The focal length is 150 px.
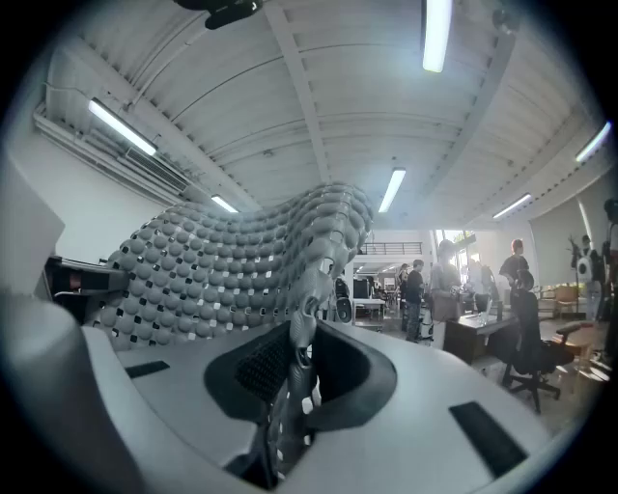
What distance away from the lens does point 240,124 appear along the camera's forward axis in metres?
1.361

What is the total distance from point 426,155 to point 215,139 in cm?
296.5

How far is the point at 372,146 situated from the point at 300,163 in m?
1.048

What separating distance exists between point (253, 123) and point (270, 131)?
0.760 feet

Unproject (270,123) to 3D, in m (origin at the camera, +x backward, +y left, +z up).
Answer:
(-1.386, 0.442, 1.472)

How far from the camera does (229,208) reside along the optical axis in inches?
103.32

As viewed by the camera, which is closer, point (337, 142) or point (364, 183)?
point (337, 142)

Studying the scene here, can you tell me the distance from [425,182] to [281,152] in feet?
8.219

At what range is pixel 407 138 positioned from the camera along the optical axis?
4.559 feet

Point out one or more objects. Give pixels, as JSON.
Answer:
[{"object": "mat", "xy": [222, 265]}]

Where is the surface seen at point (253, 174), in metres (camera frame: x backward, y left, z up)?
(-2.245, 0.934, 1.270)

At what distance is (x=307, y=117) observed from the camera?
3.921 ft

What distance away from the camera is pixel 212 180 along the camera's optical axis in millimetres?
2306

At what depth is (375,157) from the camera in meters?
1.802

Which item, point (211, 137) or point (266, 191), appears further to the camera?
point (266, 191)

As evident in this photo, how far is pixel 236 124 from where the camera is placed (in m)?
1.350

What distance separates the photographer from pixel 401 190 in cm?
240.9

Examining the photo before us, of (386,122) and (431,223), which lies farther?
(431,223)
